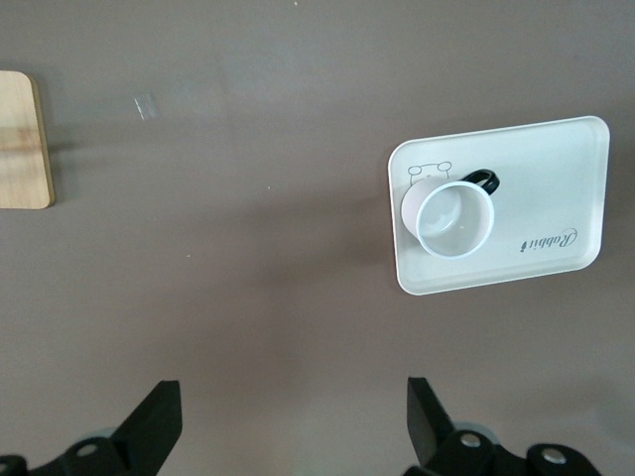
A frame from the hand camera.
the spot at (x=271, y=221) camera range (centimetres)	52
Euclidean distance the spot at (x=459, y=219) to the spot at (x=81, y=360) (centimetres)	57
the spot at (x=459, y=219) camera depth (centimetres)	54
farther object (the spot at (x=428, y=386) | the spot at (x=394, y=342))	spot at (x=394, y=342)
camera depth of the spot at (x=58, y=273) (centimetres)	51
